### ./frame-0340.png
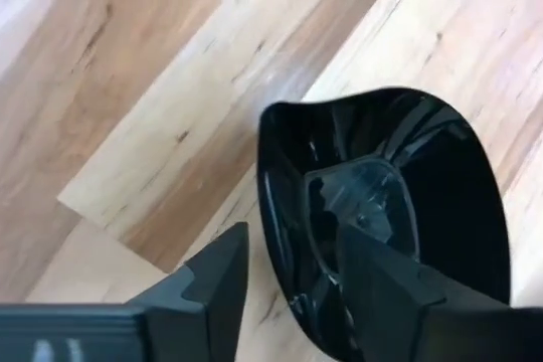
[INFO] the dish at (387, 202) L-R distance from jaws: 3.6 centimeters to the right
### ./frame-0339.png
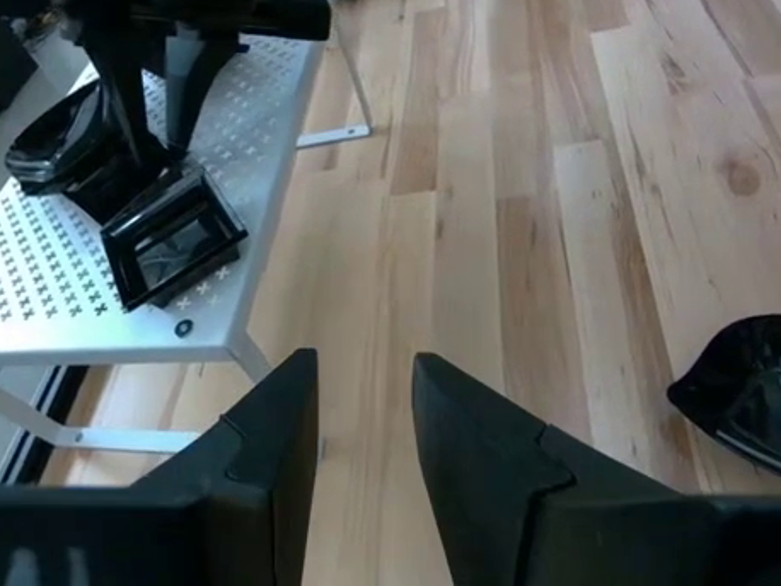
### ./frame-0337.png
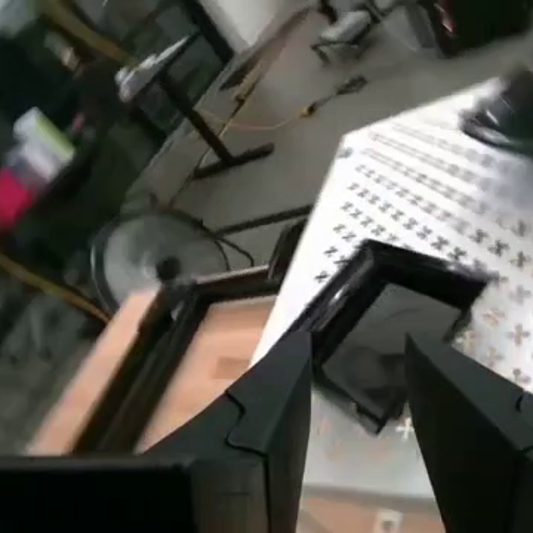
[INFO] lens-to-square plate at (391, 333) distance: 17.1 centimeters
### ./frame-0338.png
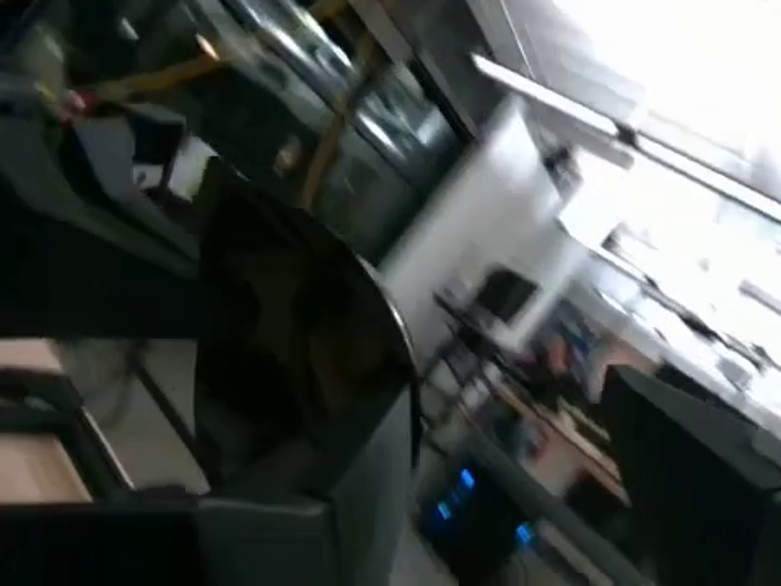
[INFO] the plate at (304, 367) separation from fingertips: 4.8 centimeters
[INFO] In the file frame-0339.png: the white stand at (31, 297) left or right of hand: Left
